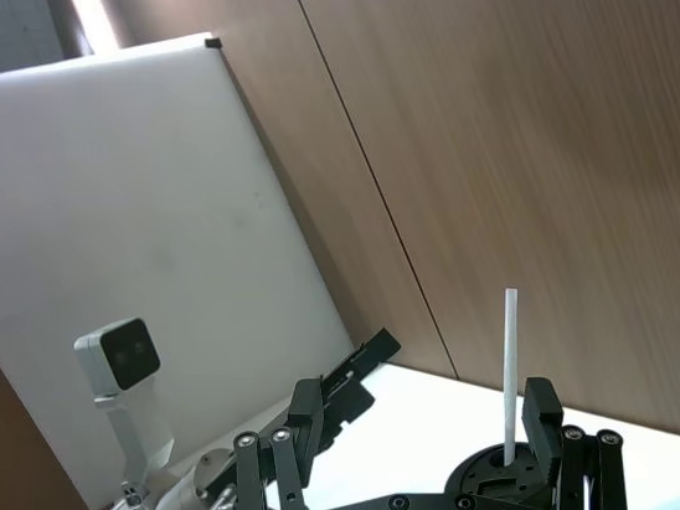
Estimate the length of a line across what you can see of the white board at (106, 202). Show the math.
Physical size ≈ 56.4 cm
Edges: (45, 67), (212, 438)
Apparent size = sqrt((212 - 45)^2 + (438 - 67)^2) = 407 px
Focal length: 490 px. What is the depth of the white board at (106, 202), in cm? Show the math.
Distance = focal length * physical size / apparent size = 490 * 56.4 / 407 = 67.9 cm
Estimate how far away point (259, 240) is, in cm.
77.1
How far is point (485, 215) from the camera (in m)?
0.424
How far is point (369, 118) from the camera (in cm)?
49.1
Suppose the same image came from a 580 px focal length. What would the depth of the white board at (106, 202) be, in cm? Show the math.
Distance = focal length * physical size / apparent size = 580 * 56.4 / 407 = 80.4 cm
